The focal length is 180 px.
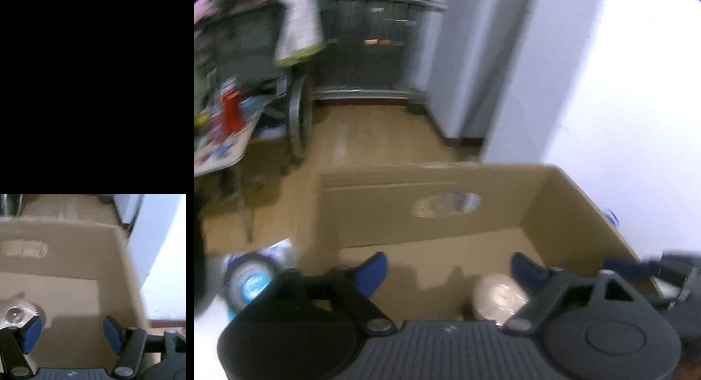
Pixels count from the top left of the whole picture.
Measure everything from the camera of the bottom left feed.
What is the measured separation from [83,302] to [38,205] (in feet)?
5.786

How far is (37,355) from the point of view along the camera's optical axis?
237mm

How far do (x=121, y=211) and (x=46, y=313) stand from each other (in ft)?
5.254

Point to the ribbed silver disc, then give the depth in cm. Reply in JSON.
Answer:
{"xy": [15, 316], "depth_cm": 21.9}

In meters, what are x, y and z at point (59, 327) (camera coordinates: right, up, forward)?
(-0.053, -0.065, 0.274)

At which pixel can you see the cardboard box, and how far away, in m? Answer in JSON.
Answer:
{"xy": [69, 252], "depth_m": 0.311}

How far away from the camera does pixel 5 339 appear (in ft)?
0.253

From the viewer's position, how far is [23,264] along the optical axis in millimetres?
314

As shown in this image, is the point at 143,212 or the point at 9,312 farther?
the point at 143,212

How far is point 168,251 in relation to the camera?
0.576 meters

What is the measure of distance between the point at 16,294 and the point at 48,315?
7.2 centimetres

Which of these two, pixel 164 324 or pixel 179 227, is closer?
pixel 179 227

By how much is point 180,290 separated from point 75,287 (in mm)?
614

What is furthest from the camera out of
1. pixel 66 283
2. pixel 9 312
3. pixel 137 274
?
pixel 137 274

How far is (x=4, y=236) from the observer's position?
0.264m

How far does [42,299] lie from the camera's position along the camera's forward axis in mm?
302

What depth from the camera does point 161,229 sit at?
58.8cm

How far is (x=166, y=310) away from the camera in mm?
882

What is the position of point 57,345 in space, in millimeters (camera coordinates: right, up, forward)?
(-52, -90, 253)
